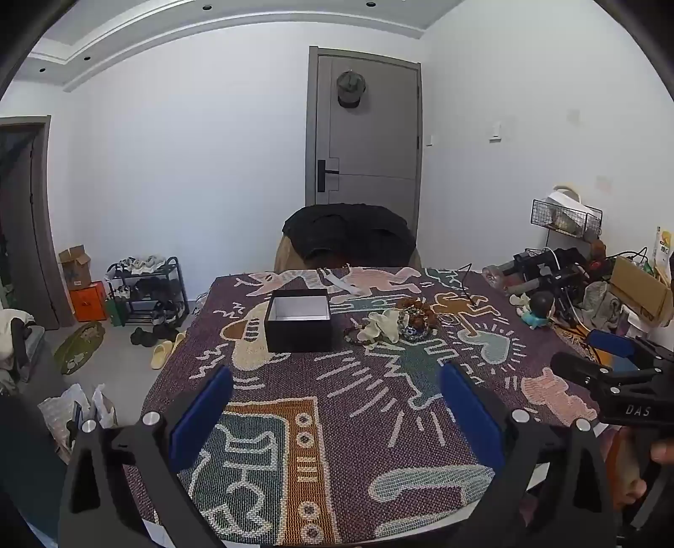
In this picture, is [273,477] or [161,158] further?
[161,158]

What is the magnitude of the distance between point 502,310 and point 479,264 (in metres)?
0.873

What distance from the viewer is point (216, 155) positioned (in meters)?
1.526

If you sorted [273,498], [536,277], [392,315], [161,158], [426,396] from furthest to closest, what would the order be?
[161,158]
[536,277]
[392,315]
[426,396]
[273,498]

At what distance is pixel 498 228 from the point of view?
1113mm

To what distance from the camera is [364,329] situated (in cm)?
46.6

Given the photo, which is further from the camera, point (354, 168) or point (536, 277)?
point (354, 168)

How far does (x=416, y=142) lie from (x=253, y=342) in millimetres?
1965

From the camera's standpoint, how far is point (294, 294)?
19.47 inches

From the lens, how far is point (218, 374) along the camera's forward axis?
0.096 metres

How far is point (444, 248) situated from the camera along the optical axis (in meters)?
1.659

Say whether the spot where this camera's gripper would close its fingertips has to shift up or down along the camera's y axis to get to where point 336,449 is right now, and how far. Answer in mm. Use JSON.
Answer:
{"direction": "down", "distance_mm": 144}

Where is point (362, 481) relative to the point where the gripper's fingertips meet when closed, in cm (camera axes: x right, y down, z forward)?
(2.6, 16.2, 8.0)

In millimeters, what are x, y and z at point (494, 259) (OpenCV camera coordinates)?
(821, -151, 1172)

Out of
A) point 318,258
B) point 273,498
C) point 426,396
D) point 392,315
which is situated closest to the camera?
point 273,498

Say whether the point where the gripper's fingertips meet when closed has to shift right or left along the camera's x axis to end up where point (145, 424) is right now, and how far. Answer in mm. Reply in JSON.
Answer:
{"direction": "left", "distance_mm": 62}

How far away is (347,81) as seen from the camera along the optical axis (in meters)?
1.370

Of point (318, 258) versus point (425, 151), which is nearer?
point (318, 258)

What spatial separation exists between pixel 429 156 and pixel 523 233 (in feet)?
3.463

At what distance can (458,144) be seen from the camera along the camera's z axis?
1.312 metres

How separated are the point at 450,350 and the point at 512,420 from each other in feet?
1.264

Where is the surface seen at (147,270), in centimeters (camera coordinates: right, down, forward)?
(-139.3, -13.4, 152.4)

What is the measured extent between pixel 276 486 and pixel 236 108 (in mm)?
2017

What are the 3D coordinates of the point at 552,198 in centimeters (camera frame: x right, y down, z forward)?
(74.6, -31.2, 62.6)

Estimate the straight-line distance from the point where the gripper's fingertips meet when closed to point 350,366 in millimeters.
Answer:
266

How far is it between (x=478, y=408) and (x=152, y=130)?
2.261 metres

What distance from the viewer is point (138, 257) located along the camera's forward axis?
1.646 metres
